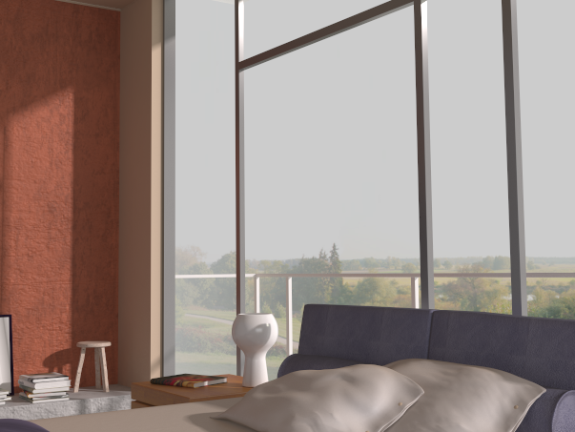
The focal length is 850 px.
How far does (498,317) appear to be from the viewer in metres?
2.91

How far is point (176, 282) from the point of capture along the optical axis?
23.2m

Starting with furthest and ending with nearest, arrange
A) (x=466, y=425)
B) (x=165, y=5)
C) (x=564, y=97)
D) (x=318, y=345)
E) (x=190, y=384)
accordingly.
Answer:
1. (x=564, y=97)
2. (x=165, y=5)
3. (x=190, y=384)
4. (x=318, y=345)
5. (x=466, y=425)

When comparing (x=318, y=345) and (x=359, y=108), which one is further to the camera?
(x=359, y=108)

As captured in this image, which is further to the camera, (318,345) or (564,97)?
(564,97)

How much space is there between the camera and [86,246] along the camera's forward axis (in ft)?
20.8

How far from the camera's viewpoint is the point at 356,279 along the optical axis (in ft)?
74.4

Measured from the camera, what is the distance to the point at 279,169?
2307cm

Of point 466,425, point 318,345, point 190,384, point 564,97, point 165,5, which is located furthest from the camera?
point 564,97

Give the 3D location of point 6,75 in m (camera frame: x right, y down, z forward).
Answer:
(-2.02, -1.01, 6.07)

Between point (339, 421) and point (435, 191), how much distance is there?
66.9 ft

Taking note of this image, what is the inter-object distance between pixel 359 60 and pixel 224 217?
566 centimetres

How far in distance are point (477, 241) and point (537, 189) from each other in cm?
211

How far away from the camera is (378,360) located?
338 cm

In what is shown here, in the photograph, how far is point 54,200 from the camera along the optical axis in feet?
20.4

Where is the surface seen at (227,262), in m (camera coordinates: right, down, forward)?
(-1.63, 1.27, 23.05)

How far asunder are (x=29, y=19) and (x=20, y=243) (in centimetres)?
164

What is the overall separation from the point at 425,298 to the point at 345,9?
20.3 metres

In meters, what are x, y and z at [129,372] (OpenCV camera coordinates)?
(-1.16, 1.15, 6.25)

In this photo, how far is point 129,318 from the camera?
6278 mm

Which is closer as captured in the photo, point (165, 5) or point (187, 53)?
point (165, 5)

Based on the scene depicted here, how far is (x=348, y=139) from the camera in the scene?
75.2 feet

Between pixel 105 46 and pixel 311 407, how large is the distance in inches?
178
